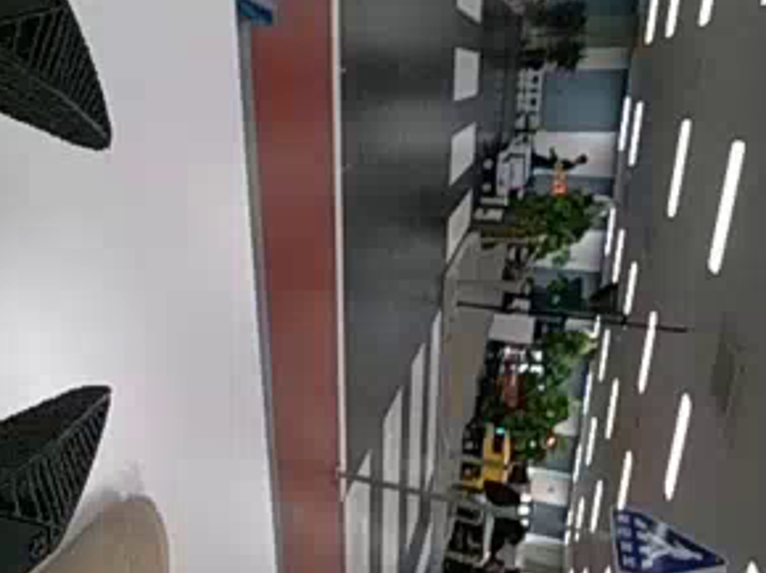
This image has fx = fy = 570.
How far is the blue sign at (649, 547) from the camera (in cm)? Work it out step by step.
Real span ≈ 43.8 cm
Endpoints: (614, 547), (706, 547)
Apparent span = 706 - 614 = 92 px
Distance = focal length * real span / apparent span = 570 * 43.8 / 92 = 271.4 cm
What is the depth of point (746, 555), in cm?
419.9
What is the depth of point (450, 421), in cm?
807.2
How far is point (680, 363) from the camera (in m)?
6.537
